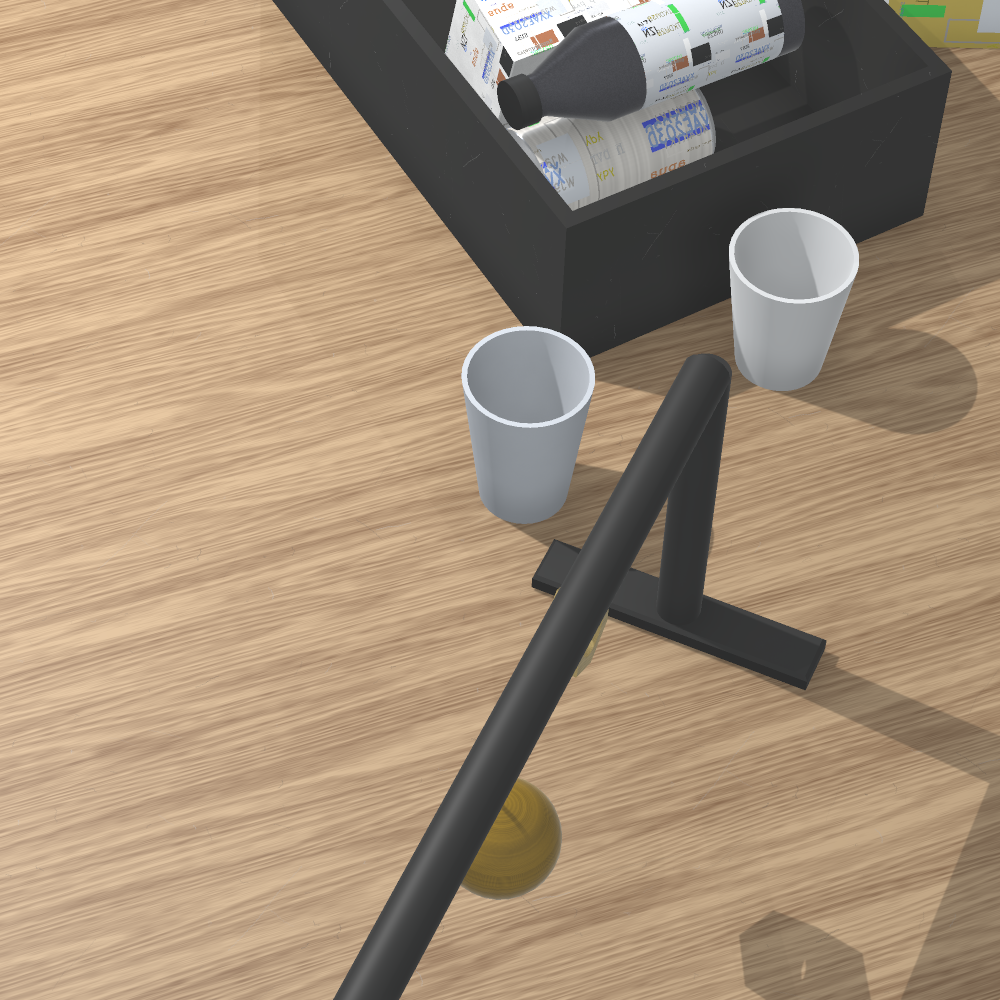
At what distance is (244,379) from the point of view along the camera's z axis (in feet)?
5.362

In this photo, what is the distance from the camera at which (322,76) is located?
1.792m

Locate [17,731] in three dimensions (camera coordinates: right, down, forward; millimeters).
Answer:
(-253, 121, 1481)

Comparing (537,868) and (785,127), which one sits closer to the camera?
(537,868)

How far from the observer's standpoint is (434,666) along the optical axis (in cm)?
151.3

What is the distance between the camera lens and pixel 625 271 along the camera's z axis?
5.272 ft

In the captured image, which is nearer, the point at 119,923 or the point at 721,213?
the point at 119,923

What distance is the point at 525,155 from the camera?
1583 mm

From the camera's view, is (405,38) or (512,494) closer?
(512,494)

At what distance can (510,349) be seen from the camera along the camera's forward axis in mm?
1541

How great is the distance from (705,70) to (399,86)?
0.184 metres

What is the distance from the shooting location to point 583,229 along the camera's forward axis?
1.558 meters

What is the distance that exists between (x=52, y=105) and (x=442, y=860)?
2.467ft

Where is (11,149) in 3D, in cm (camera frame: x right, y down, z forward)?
(-30.2, -21.7, 174.6)

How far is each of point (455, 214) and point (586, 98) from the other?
11.4cm

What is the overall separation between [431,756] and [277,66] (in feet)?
1.740

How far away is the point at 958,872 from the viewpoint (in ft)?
4.726
